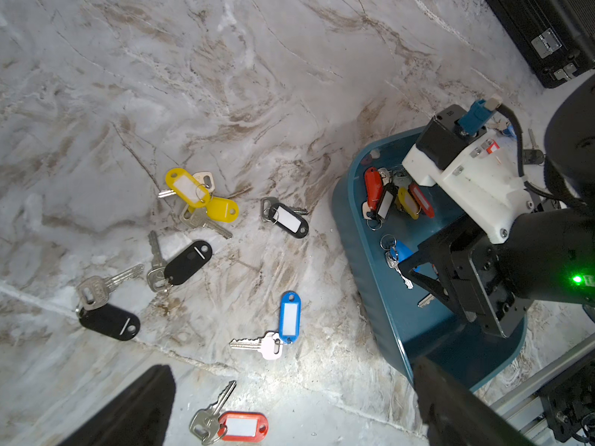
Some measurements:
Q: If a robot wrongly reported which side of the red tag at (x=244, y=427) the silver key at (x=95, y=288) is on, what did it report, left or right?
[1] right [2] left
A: [1]
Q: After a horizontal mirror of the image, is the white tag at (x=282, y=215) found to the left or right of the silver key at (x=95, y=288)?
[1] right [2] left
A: [2]
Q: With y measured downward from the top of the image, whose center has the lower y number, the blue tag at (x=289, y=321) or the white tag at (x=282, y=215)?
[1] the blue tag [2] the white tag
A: [2]
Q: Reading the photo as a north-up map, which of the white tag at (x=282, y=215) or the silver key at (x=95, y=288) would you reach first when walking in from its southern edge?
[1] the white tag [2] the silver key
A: [2]
